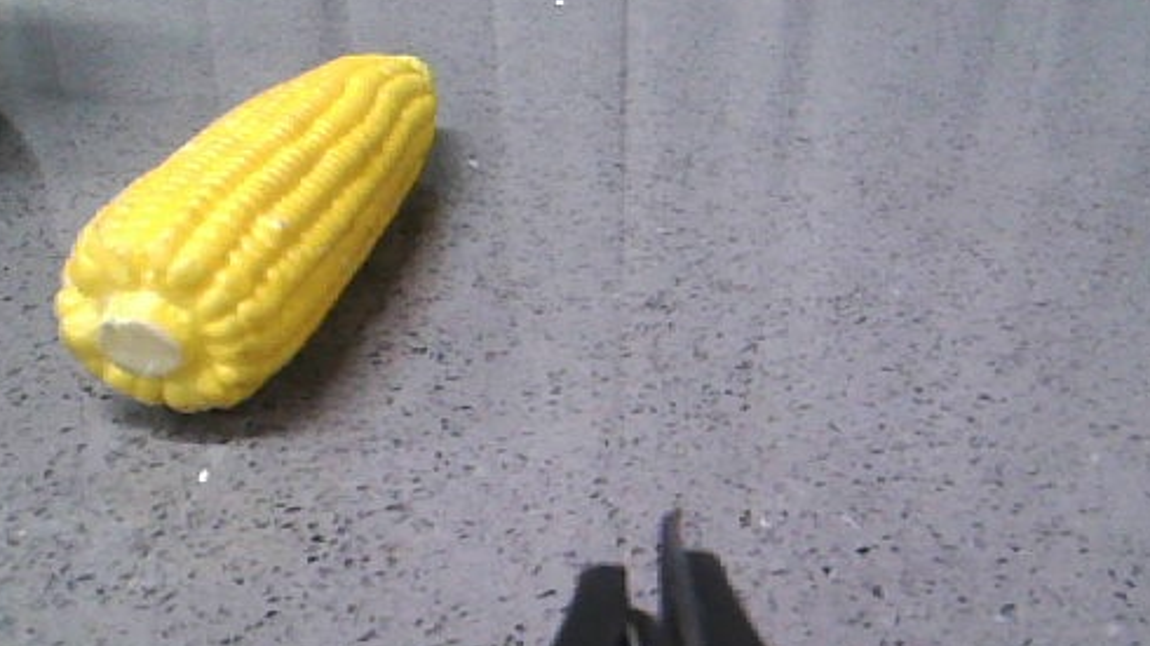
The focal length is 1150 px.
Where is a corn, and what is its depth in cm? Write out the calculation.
Location: (252, 229)
Edge pixels: (185, 147), (340, 301)
Apparent span = √((340 - 185)² + (301 - 147)²) = 218 px
Actual span ≈ 5.1 cm
Distance = focal length × actual span / apparent span = 1150 × 5.1 / 218 = 26.9 cm
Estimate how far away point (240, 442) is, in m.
0.25
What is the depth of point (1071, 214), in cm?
36.7
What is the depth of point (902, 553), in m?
0.23
